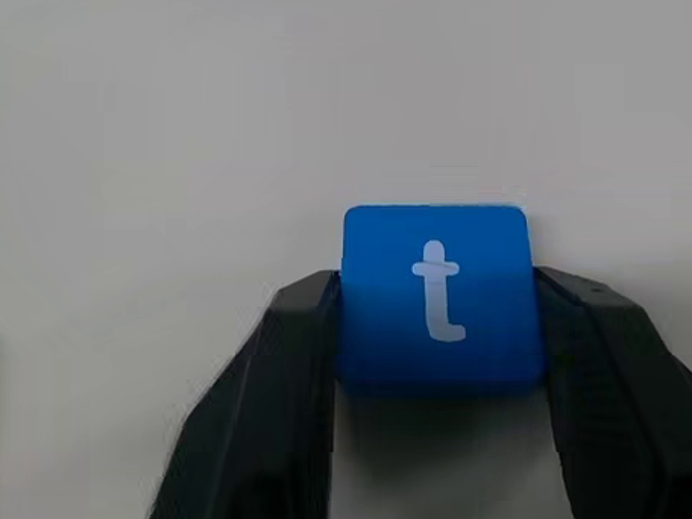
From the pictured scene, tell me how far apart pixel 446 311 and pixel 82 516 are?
66mm

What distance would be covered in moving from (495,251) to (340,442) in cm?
4.2

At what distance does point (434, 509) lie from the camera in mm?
95

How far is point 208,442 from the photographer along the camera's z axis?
65mm

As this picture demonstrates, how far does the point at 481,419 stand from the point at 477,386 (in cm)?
1.7

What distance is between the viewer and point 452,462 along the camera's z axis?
0.10 m

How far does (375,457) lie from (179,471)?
0.150ft

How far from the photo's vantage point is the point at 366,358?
9.2 centimetres

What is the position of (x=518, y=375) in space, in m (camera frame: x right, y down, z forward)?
(0.025, 0.017, 0.088)

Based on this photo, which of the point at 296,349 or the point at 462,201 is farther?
the point at 462,201

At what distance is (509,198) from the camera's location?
117mm

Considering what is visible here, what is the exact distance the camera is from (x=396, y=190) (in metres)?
0.12

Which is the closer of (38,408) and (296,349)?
(296,349)

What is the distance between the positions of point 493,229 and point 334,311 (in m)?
0.03

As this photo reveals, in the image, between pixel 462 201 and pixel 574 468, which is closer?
pixel 574 468

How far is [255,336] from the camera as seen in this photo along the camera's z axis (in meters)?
0.07

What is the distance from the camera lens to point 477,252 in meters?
0.10

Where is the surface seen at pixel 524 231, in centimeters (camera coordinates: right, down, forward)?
(2.9, -0.5, 9.7)

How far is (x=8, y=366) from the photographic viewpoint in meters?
0.11

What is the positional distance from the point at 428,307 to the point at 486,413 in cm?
2.5

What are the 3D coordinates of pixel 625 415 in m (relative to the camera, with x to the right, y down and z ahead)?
(0.030, 0.017, 0.063)
